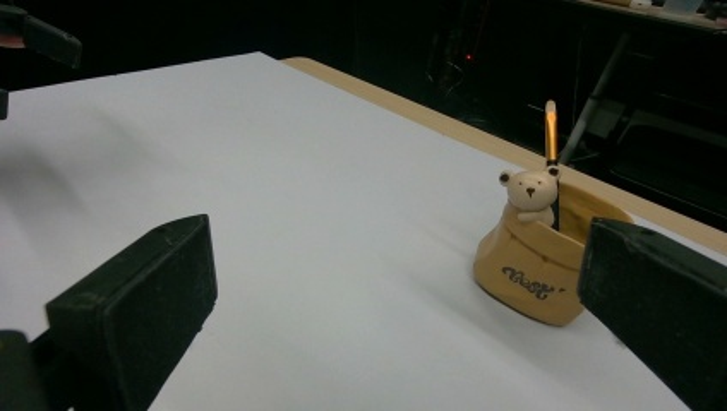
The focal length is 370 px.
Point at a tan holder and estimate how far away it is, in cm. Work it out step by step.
Position in the image: (528, 259)
Edge pixels: (514, 307), (579, 190)
Size in pixels = √((579 − 514)² + (307 − 190)²) = 134 px
Physical size ≈ 9.4 cm
Distance = focal length × physical size ÷ size in pixels = 370 × 9.4 ÷ 134 = 26.0 cm
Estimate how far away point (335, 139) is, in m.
0.444
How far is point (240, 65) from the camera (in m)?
0.609
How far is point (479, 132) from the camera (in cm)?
54.4
